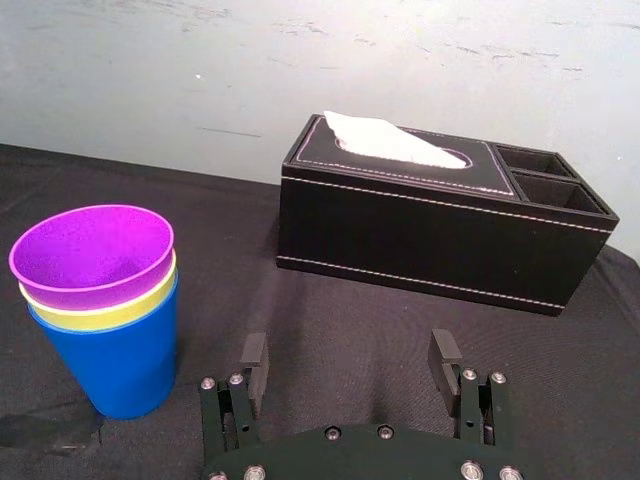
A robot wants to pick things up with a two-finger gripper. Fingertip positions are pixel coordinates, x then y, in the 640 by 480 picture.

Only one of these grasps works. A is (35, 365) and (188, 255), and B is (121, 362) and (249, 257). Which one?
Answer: A

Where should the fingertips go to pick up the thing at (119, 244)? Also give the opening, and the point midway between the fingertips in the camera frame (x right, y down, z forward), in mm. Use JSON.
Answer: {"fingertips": [[0, 322], [199, 269]], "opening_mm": 85, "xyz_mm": [-101, 22, 186]}

